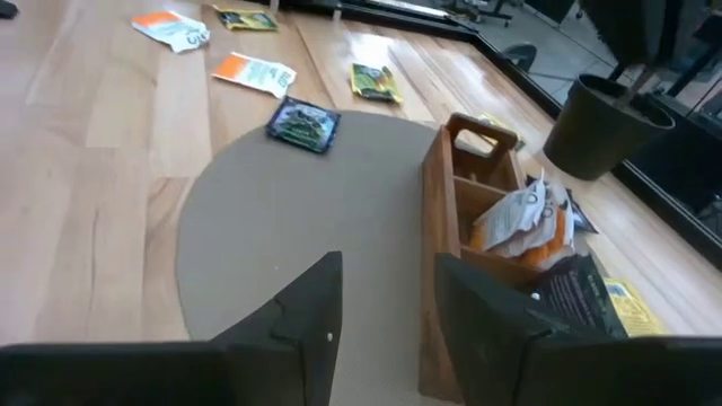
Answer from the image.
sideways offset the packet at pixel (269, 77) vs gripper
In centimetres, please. Left 11.5cm
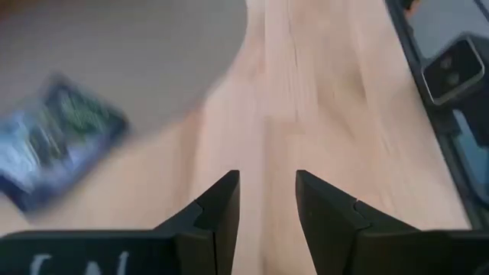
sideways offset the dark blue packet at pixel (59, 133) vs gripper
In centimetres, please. Left 12.9cm
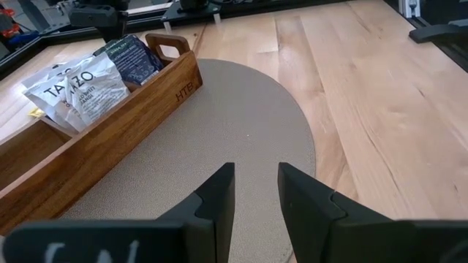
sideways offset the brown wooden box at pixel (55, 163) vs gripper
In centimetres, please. Left 15.7cm
